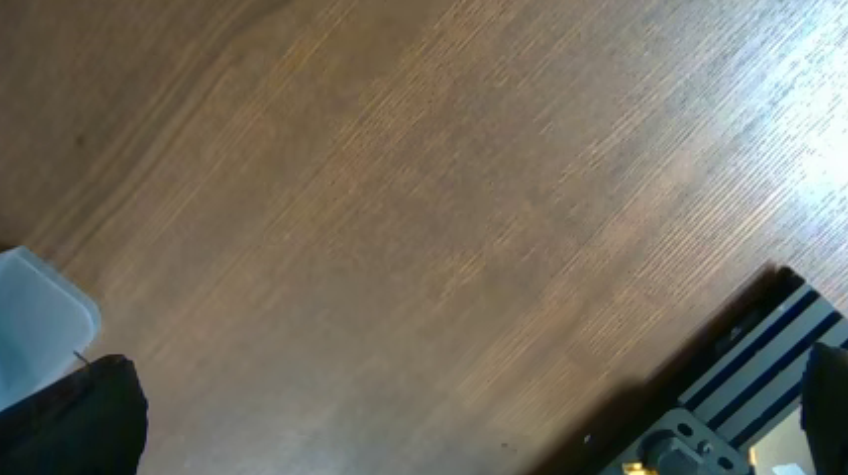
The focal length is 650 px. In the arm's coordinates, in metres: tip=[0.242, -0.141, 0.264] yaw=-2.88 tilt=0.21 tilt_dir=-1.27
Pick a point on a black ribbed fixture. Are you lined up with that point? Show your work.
Black ribbed fixture: at (751, 377)
Where the gripper would land: (455, 113)
Error right in the picture ≈ 0.176 m
Error up in the picture ≈ -0.153 m
Picture right, in the arm's axes = (cos(yaw), sin(yaw)) = (cos(-2.88), sin(-2.88)) = (-0.966, -0.259)
Picture up, in the arm's axes = (-sin(yaw), cos(yaw)) = (0.259, -0.966)
Move = error right * picture right + error up * picture up = 0.176 * (-0.966, -0.259) + (-0.153) * (0.259, -0.966) = (-0.210, 0.102) m
New position = tip + move = (0.242, -0.141) + (-0.210, 0.102) = (0.032, -0.039) m
Distance to move = sqrt((-0.210)^2 + 0.102^2) = 0.233 m
Lined up (within 0.02 m)? 0.233 >= 0.02, so no
